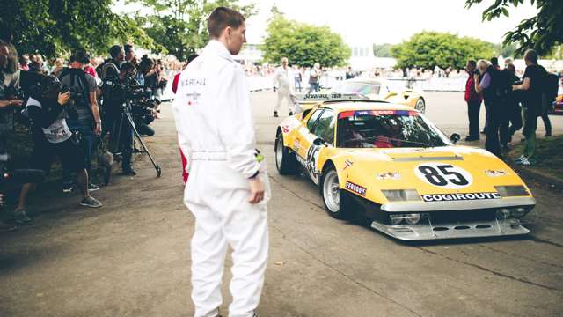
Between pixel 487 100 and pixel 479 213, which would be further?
pixel 487 100

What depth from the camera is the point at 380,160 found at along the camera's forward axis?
552 centimetres

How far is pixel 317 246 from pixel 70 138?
10.8 ft

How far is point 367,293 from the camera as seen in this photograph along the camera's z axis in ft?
12.5

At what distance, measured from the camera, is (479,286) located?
3.96 m

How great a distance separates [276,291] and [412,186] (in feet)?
6.37

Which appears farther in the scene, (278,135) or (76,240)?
(278,135)

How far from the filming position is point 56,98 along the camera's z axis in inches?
233

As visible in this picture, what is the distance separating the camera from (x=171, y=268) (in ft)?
14.2

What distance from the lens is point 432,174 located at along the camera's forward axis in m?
5.27

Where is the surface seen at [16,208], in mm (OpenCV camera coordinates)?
(-3167, 593, 6168)

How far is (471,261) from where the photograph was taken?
4.48 metres

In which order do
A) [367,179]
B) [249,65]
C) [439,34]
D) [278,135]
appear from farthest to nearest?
[439,34]
[249,65]
[278,135]
[367,179]

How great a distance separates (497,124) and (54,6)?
9.46 metres

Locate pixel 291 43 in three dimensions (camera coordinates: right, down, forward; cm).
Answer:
(104, -1181, 5312)

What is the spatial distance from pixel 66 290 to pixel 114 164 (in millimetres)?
5497

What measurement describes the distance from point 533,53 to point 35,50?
33.1 ft

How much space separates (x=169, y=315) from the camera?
11.4 feet

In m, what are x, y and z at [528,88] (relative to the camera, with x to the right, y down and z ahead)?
(4.39, -1.24, 9.18)

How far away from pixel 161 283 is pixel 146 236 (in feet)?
4.18

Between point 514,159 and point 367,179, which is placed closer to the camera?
point 367,179

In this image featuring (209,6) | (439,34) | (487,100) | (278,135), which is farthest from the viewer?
(439,34)

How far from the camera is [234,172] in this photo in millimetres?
2846
